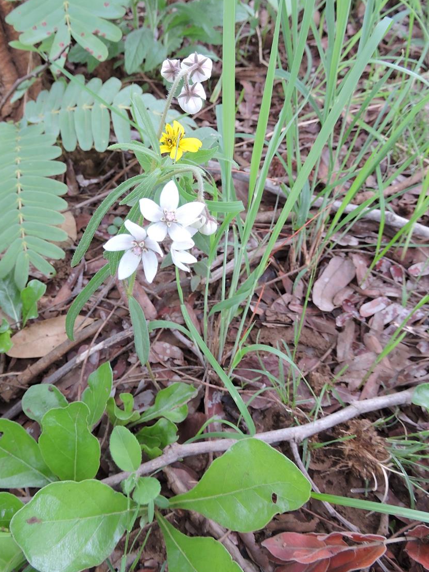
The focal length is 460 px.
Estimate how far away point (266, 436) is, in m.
0.50
